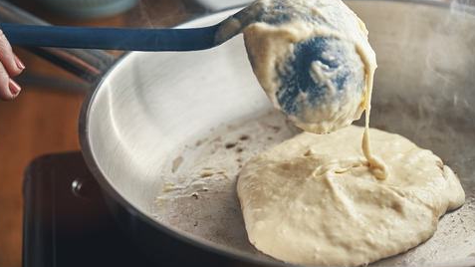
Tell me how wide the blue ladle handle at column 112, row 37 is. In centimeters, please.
1.2 centimeters.
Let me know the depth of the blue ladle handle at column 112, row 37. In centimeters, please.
54.9 centimeters.
